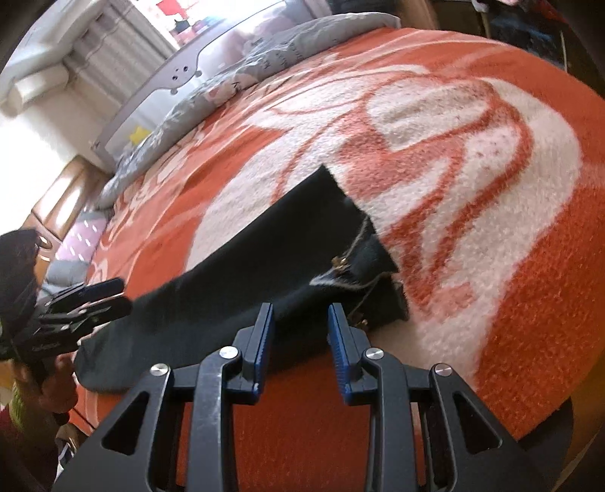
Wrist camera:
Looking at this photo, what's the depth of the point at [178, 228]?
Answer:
The distance between the camera and the point at [178, 228] comes out to 39.0cm.
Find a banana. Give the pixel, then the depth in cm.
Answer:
I can't tell, because I don't see any banana.
